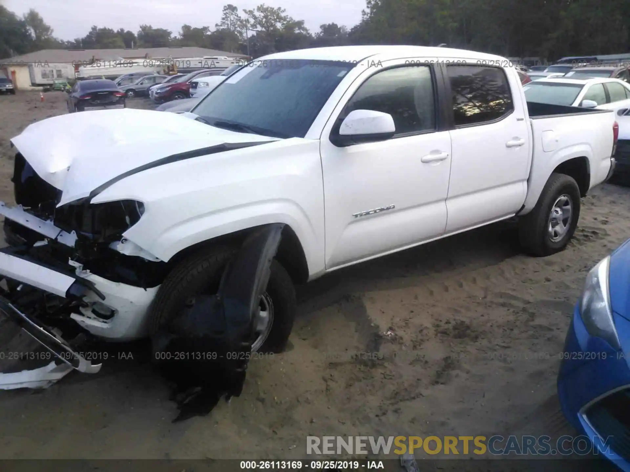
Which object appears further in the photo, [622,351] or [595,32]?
[595,32]

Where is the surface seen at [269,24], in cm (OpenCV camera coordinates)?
(-512, -2385, 5866)

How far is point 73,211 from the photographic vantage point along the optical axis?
8.65ft

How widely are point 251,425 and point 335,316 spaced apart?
1303 millimetres

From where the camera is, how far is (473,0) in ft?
169

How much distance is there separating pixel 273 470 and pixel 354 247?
1.49 metres

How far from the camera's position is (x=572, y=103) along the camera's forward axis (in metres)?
9.02

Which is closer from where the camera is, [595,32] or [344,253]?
[344,253]

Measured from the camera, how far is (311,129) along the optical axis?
3230mm

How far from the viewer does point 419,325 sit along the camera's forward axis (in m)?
3.84

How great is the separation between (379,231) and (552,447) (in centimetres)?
162

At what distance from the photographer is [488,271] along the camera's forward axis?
4.77 m

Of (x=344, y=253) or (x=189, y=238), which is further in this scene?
(x=344, y=253)

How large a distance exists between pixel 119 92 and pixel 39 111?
331 inches

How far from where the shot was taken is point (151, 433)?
2668 millimetres

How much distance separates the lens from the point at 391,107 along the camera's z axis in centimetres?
365

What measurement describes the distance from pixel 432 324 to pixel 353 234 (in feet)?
3.35

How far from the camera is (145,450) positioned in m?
2.56

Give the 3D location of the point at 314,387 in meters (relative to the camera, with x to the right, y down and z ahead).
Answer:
(0.00, 0.91, 3.12)

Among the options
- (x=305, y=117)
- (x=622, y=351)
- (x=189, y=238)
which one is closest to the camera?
(x=622, y=351)

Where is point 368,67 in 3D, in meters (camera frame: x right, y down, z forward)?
(0.36, -1.14, 3.52)

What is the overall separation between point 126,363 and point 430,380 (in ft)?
6.18

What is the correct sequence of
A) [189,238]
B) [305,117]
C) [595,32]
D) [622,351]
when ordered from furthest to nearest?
[595,32] → [305,117] → [189,238] → [622,351]
